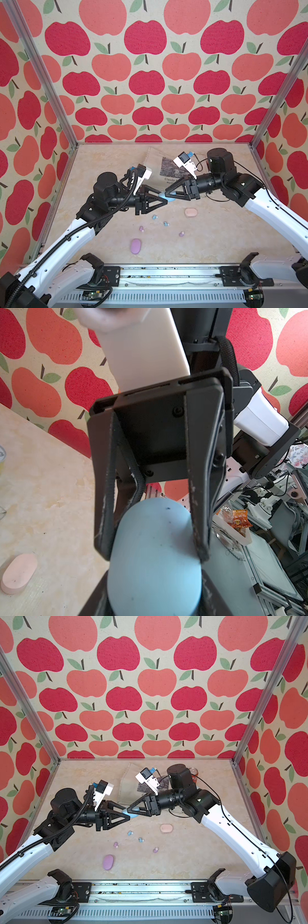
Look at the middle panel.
Input: Let me know the depth of the case at column 153, row 567.
[1] 4 cm [2] 7 cm
Output: 2
Input: Before grasping the case at column 153, row 567, what lateral and vertical alignment move is needed?
[1] left 0 cm, then down 2 cm [2] left 0 cm, then up 2 cm
Output: 2
